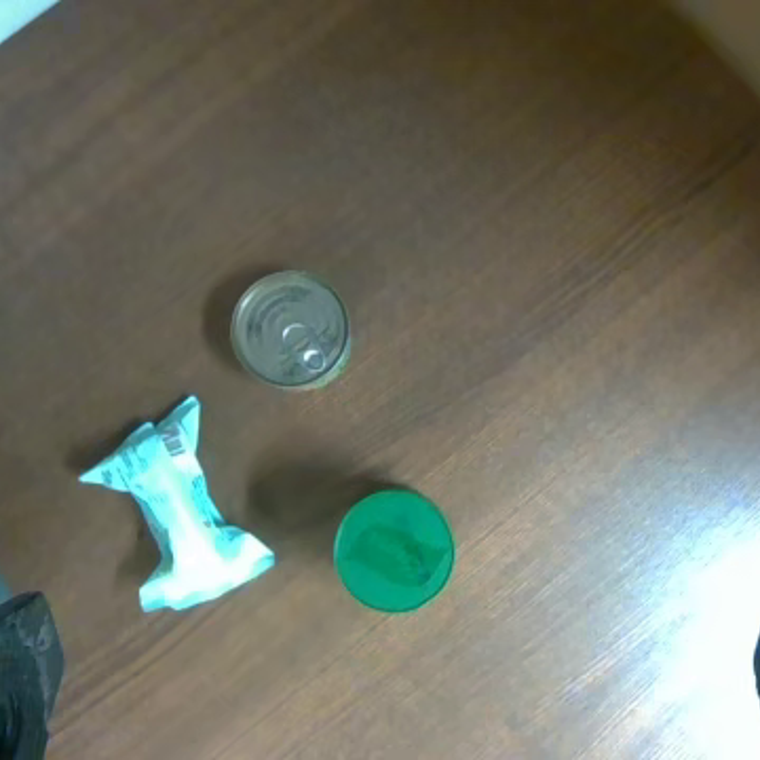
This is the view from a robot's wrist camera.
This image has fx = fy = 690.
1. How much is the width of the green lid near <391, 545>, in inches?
2.5
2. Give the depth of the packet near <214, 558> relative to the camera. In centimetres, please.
41.2
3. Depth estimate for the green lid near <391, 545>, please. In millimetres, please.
370
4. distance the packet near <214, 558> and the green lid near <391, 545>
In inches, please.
4.6
